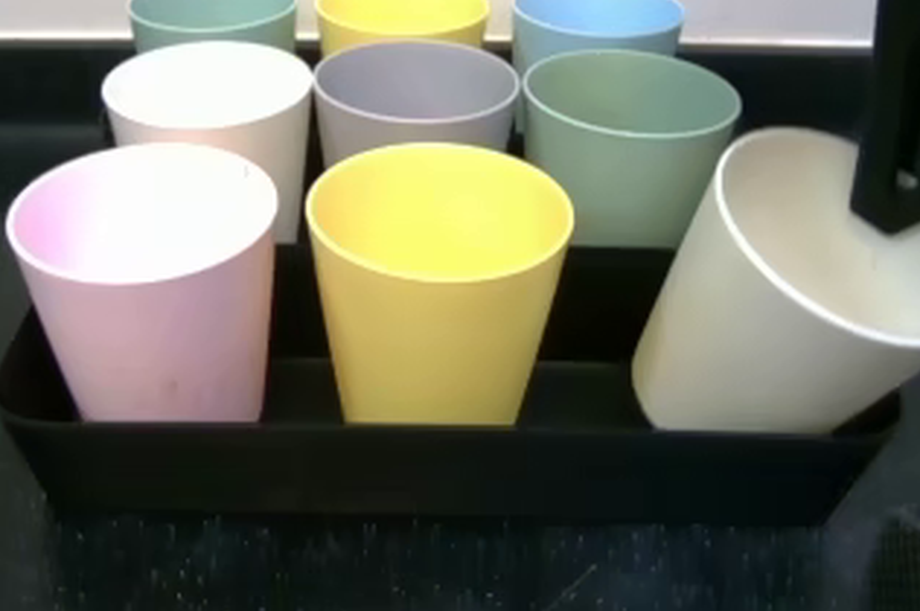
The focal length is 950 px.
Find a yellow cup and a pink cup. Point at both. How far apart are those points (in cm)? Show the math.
Yellow cup: pixel (441, 219), depth ≈ 29.4 cm
Pink cup: pixel (138, 225), depth ≈ 28.7 cm
Offset across the image ≈ 9.2 cm
Depth offset = 29.4 - 28.7 = 0.7 cm
Distance = √(offset across the image² + depth offset²) = √(9.2² + 0.7²) = 9.2 cm
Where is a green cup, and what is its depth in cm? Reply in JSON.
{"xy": [609, 167], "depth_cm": 31.6}
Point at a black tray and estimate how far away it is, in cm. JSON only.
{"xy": [583, 464], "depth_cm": 26.1}
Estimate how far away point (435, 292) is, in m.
0.238
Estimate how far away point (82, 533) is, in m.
0.280
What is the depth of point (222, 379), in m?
0.275
